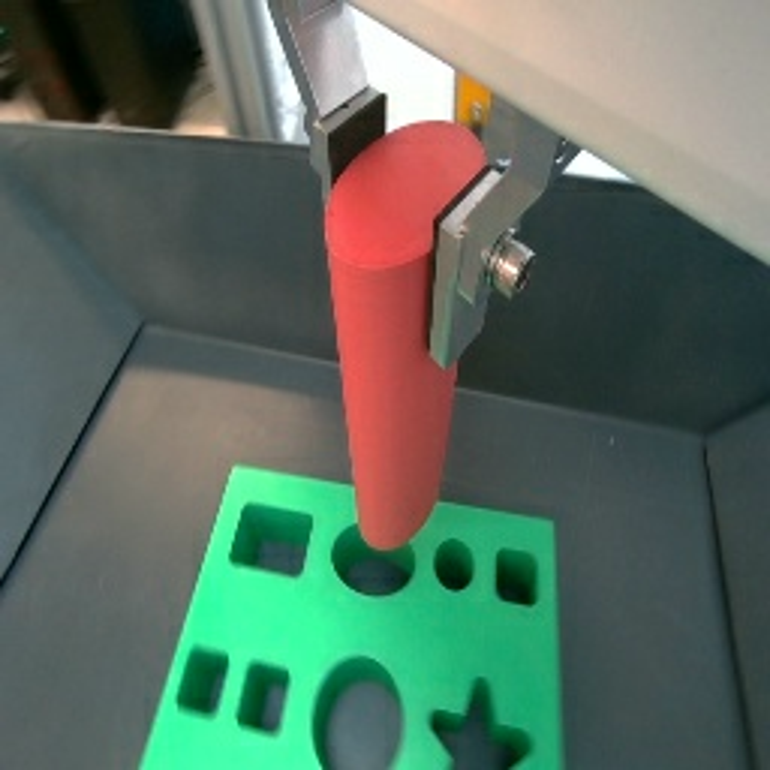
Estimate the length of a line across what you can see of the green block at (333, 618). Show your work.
Actual size ≈ 23.1 cm
Edge pixels: (187, 618), (554, 618)
Size in pixels = 554 - 187 = 367 px
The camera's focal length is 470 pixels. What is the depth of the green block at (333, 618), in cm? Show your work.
Depth = focal length * actual size / size in pixels = 470 * 23.1 / 367 = 29.6 cm
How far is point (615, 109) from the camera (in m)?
0.067
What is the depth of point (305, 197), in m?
0.371
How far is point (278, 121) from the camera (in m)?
0.441
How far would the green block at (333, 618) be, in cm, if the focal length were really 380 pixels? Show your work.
Depth = focal length * actual size / size in pixels = 380 * 23.1 / 367 = 23.9 cm
